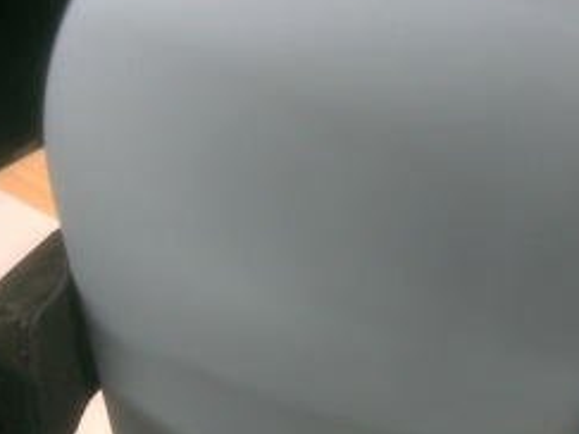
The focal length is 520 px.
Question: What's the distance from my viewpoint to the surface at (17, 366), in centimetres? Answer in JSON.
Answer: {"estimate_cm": 6.5}

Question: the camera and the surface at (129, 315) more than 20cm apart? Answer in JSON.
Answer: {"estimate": false}

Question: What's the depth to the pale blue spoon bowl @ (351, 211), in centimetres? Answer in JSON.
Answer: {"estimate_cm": 5.9}

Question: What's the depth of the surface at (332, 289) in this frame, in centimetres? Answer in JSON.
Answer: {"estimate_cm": 6.2}

